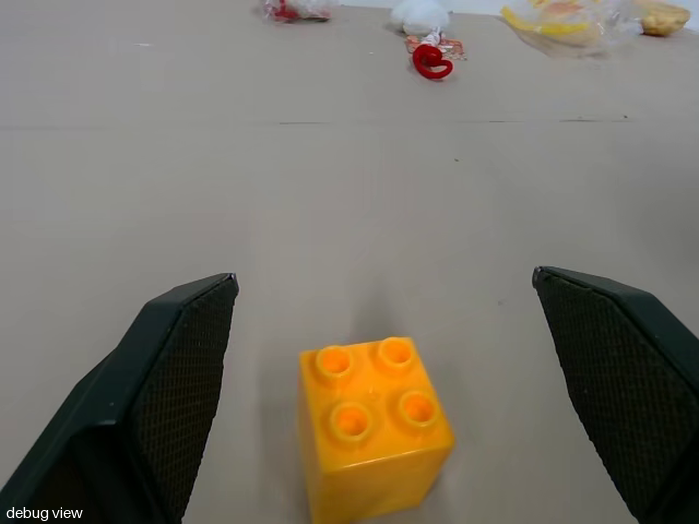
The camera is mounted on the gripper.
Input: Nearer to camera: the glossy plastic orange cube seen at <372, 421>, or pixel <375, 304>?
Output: The glossy plastic orange cube seen at <372, 421>
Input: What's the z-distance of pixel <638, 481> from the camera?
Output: Around 0.066 meters
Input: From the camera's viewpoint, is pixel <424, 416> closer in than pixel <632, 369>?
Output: Nope
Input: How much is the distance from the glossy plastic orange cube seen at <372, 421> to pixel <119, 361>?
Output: Around 0.066 meters
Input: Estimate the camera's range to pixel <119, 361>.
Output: Around 0.062 meters
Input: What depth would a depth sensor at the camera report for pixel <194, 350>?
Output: Around 0.074 meters
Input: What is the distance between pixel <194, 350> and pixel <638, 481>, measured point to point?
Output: Around 0.075 meters
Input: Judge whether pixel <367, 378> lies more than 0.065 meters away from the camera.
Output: Yep
